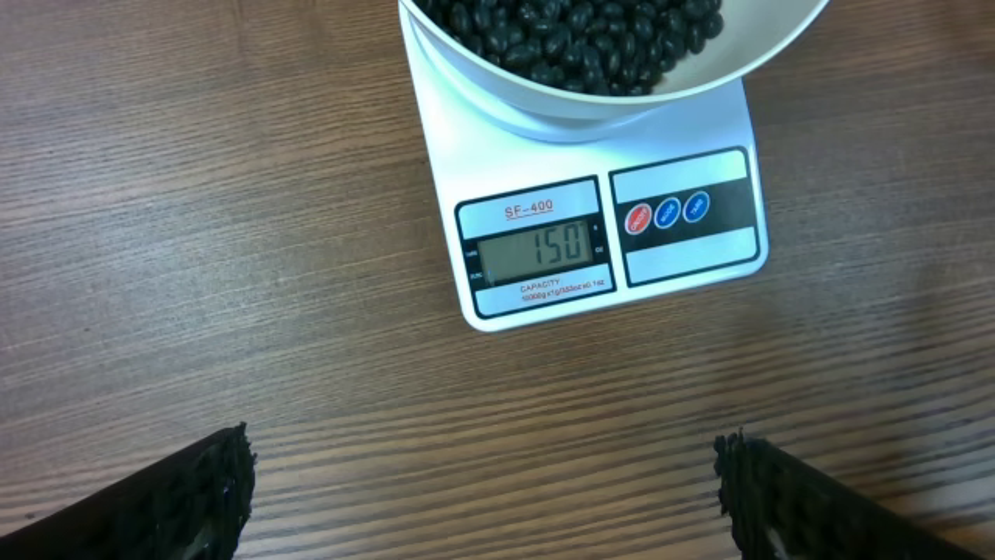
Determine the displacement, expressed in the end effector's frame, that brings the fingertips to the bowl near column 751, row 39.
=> Right: 0.091 m, up: 0.071 m, forward: 0.129 m.
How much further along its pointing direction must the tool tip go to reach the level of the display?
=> 0.148 m.
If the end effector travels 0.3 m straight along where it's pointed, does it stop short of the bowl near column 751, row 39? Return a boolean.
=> False
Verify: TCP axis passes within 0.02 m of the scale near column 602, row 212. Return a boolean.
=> False
